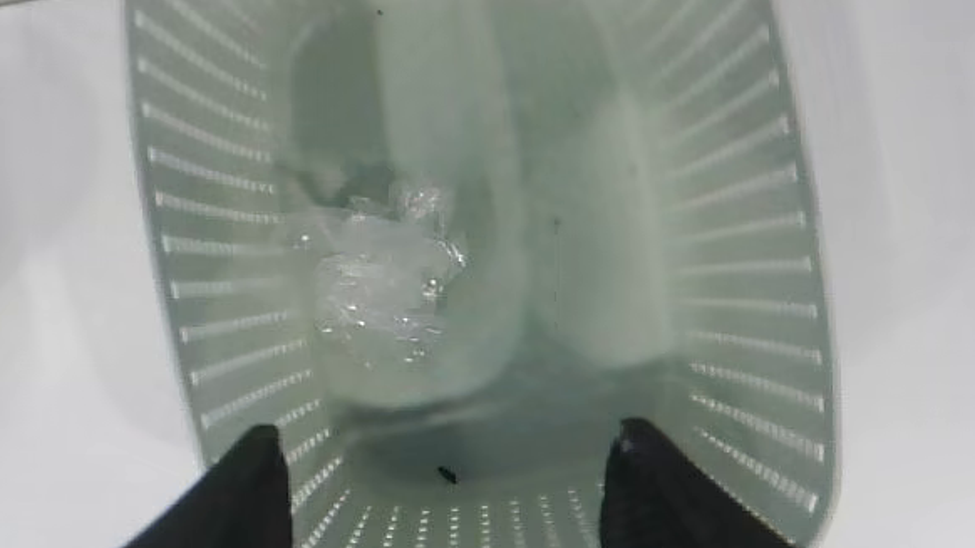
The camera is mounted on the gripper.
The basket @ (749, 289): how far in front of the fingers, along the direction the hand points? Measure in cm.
10.7 cm.

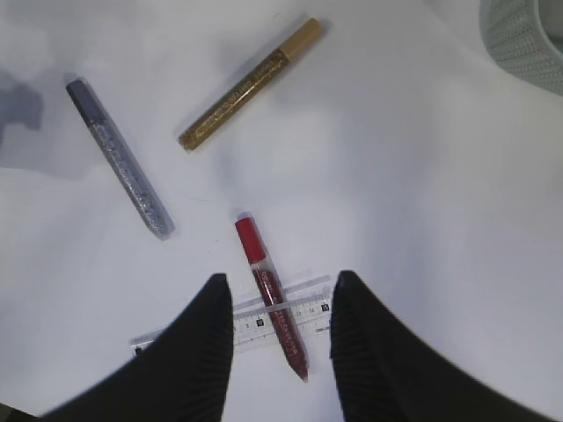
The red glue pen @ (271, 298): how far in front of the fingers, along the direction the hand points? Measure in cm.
16.0 cm.

